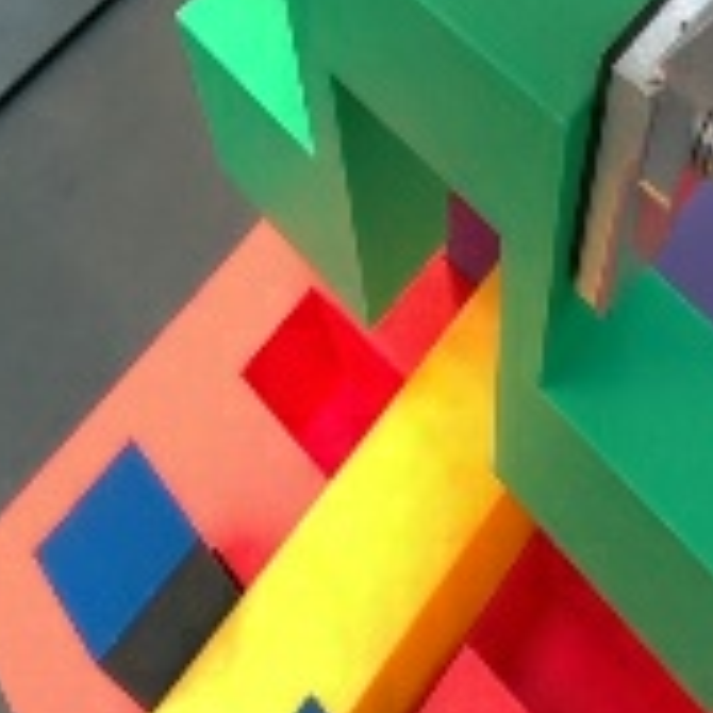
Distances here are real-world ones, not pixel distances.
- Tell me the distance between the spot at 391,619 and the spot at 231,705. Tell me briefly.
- I get 1.6 inches.
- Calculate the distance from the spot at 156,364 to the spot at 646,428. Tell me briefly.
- That's roughly 7.3 inches.
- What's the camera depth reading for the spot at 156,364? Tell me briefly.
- Approximately 11.4 inches.
